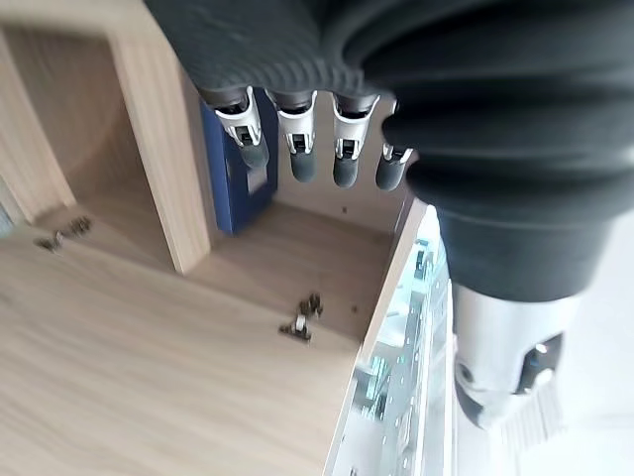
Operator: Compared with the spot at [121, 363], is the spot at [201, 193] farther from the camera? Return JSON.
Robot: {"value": true}
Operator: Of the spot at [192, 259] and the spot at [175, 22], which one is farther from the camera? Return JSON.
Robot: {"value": "spot at [192, 259]"}
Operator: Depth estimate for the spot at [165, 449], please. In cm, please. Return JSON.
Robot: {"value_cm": 40.4}
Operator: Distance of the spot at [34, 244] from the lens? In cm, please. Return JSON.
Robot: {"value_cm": 58.3}
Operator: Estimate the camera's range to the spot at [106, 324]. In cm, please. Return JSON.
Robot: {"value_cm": 49.7}
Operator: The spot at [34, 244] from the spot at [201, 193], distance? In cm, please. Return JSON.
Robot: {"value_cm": 34.5}
